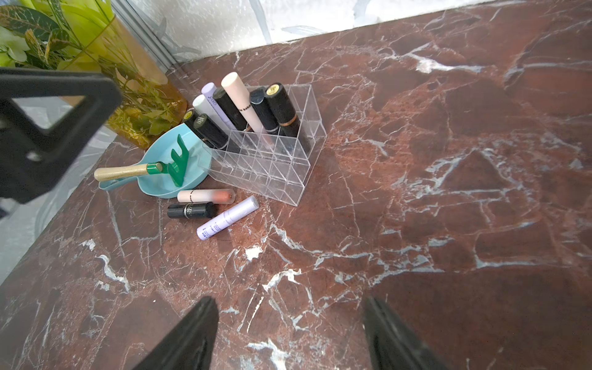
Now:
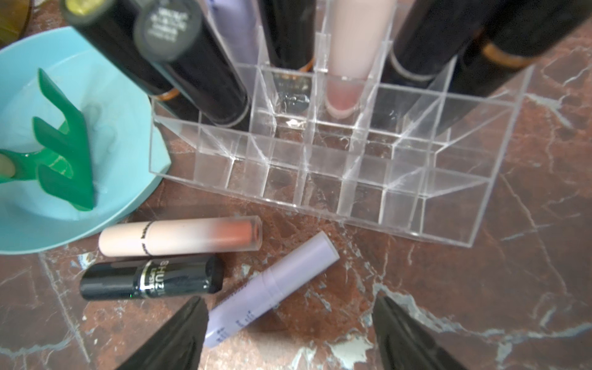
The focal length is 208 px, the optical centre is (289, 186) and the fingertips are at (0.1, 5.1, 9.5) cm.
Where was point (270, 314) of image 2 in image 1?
[226, 232]
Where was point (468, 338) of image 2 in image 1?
[304, 253]
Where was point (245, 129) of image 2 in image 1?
[225, 149]
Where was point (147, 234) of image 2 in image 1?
[192, 193]
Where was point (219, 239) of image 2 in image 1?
[215, 197]
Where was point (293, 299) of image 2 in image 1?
[237, 227]
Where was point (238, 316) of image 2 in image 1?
[212, 227]
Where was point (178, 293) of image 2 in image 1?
[195, 215]
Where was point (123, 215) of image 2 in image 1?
[188, 188]
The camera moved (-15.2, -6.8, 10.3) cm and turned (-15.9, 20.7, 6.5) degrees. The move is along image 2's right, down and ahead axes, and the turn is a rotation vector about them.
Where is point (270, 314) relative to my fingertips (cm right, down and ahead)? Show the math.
In image 1: (226, 232)
Lens distortion: small
With the camera's turn undone = (226, 232) rotated by (15.9, -20.7, -6.5) degrees = (136, 189)
Disparity in x = 136 - 270 = -134 px
Pixels from centre = 136 - 289 = -153 px
Depth = (focal length * move right - pixels from centre * move ahead) / disparity = (208 * (-15.2) - (-153) * 10.3) / (-134) = (-3161.6 - (-1575.9)) / (-134) = -1585.7 / (-134) = 11.8 cm
Right of the camera ~ -1.1 cm
Down from the camera ~ 6.8 cm
Offset = (right, down, depth) - fingertips = (-1.1, 6.8, 11.8) - (0.1, 5.1, 9.5) = (-1.2, 1.7, 2.3) cm
Between the fingers? no
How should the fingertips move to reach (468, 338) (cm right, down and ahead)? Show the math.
In image 1: (304, 253)
Lens distortion: small
With the camera's turn undone = (304, 253) rotated by (15.9, -20.7, -6.5) degrees = (232, 196)
Disparity in x = 232 - 468 = -236 px
Pixels from centre = 232 - 289 = -57 px
Depth = (focal length * move right - pixels from centre * move ahead) / disparity = (208 * (-15.2) - (-57) * 10.3) / (-236) = (-3161.6 - (-587.1)) / (-236) = -2574.5 / (-236) = 10.9 cm
Right of the camera ~ 9.4 cm
Down from the camera ~ 7.4 cm
Offset = (right, down, depth) - fingertips = (9.4, 7.4, 10.9) - (0.1, 5.1, 9.5) = (9.3, 2.3, 1.4) cm
Between the fingers? no
